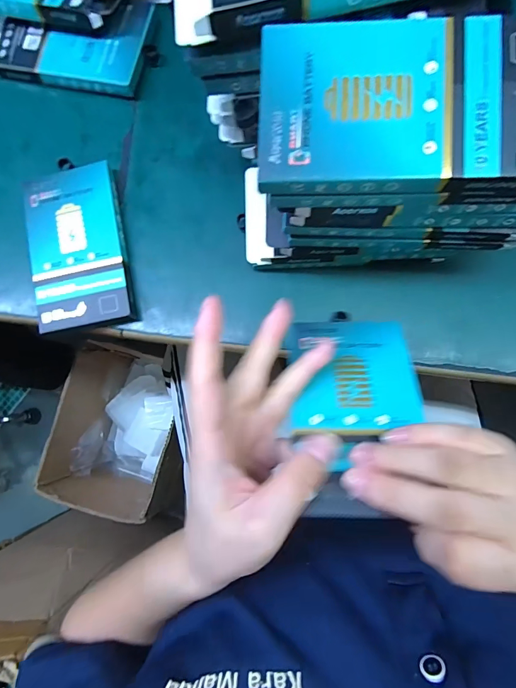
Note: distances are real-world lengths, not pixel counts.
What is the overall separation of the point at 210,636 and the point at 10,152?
0.408 m

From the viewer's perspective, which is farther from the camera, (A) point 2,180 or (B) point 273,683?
(A) point 2,180

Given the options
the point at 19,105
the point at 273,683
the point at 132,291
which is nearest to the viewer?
the point at 273,683

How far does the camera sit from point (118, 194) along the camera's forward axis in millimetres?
313

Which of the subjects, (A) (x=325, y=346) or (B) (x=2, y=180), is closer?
(A) (x=325, y=346)

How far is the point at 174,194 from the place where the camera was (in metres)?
0.310

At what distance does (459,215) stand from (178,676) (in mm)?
294

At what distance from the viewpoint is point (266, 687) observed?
0.554 ft

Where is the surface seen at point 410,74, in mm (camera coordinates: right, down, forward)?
(70, -124, 178)

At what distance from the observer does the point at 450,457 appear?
178 millimetres

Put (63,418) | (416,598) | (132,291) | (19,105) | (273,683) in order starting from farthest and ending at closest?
(63,418) > (19,105) > (132,291) > (416,598) > (273,683)

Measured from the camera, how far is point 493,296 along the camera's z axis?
0.919ft

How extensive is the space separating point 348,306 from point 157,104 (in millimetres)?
238

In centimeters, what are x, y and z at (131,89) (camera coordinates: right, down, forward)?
(-10.7, -21.2, 31.5)

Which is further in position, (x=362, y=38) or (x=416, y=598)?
(x=416, y=598)

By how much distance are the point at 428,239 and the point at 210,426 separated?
176mm

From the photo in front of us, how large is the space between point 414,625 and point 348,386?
13.3 centimetres

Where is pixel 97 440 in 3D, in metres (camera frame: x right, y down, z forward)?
(-0.353, 0.215, 0.778)

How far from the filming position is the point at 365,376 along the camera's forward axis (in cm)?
23.2

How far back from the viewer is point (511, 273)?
0.922 ft

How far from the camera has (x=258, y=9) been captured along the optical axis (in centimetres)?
18.5

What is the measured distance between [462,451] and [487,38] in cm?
19.3

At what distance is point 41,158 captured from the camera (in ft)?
1.039
